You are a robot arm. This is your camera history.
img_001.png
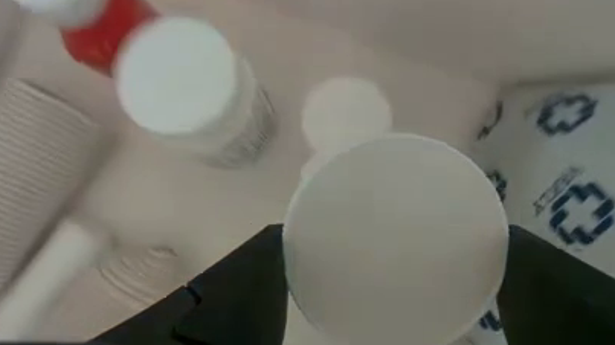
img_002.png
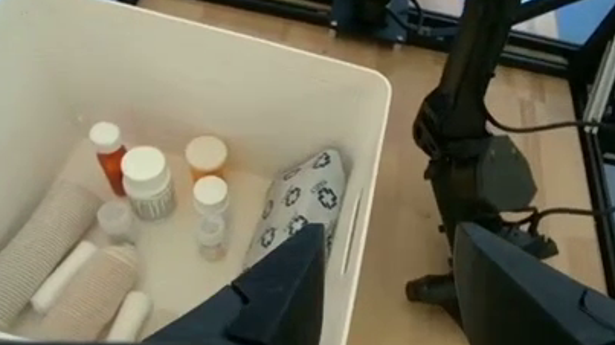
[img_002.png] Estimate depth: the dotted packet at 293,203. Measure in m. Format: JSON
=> {"value_m": 0.512}
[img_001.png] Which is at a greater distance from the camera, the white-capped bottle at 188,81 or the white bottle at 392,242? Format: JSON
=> {"value": "white-capped bottle"}
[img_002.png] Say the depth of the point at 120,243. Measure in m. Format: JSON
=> {"value_m": 0.550}
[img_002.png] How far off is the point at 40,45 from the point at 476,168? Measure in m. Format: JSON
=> {"value_m": 0.456}
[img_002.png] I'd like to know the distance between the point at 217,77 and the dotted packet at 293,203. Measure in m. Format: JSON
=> {"value_m": 0.151}
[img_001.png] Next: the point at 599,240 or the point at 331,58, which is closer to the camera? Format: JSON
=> {"value": "point at 599,240"}
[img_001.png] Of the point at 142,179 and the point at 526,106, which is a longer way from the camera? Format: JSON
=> {"value": "point at 142,179"}
